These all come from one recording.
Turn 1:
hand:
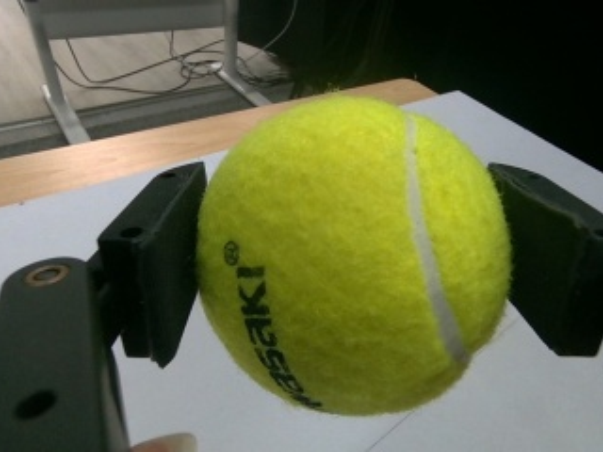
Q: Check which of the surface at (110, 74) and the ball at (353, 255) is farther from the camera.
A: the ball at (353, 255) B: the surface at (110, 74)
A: B: the surface at (110, 74)
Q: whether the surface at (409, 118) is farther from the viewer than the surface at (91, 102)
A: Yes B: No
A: B: No
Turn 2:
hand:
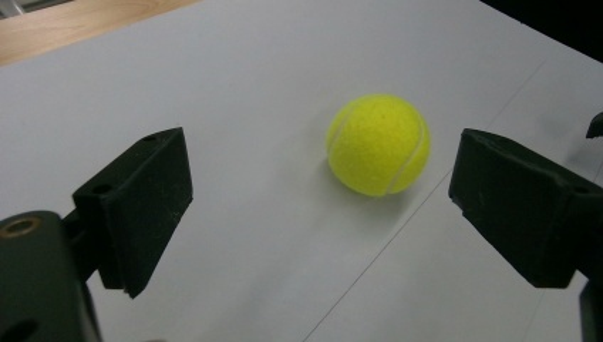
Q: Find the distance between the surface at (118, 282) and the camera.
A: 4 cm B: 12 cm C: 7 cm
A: C: 7 cm
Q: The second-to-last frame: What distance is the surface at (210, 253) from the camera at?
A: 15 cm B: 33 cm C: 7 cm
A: C: 7 cm
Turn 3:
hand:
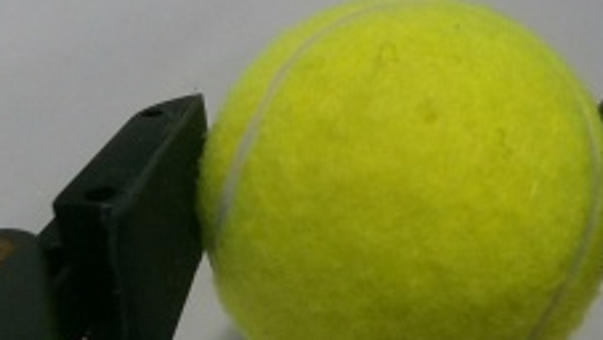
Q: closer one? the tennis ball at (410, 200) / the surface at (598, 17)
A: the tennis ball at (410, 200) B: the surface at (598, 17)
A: A: the tennis ball at (410, 200)
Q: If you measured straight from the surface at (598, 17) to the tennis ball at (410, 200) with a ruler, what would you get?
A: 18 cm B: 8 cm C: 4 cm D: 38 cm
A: A: 18 cm
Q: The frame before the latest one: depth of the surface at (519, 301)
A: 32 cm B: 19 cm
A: B: 19 cm
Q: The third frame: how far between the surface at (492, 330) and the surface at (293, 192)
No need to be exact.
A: 3 cm
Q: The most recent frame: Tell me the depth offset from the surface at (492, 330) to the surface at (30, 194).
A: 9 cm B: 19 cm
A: A: 9 cm
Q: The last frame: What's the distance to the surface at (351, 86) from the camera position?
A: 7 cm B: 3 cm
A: A: 7 cm
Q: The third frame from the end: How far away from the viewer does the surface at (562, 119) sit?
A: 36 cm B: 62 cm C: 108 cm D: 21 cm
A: C: 108 cm
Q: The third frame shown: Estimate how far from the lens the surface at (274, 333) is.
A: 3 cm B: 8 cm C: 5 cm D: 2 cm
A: B: 8 cm
